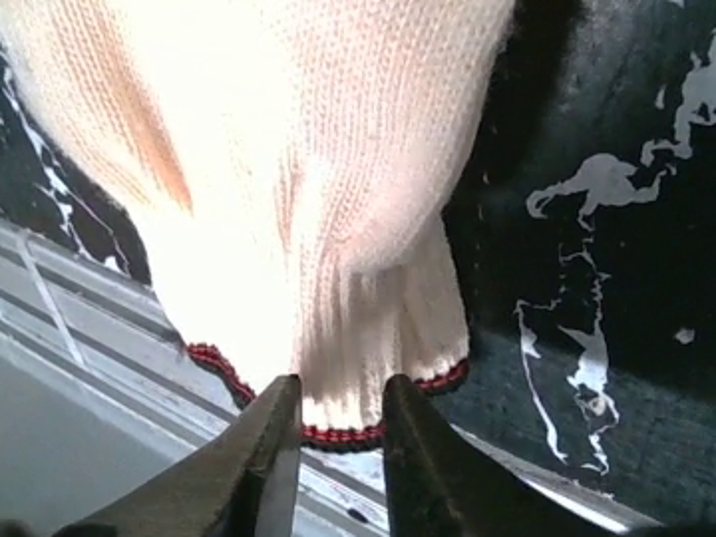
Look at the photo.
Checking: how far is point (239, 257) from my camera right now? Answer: 14.3 centimeters
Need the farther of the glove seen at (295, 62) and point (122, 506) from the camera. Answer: The glove seen at (295, 62)
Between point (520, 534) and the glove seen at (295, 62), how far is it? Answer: 7.0 centimeters
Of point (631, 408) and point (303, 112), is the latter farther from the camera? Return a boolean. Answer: False
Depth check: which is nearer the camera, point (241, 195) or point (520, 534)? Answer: Point (520, 534)
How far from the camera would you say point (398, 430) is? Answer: 12.3 centimeters
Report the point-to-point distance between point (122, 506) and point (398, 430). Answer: 5.1 centimeters
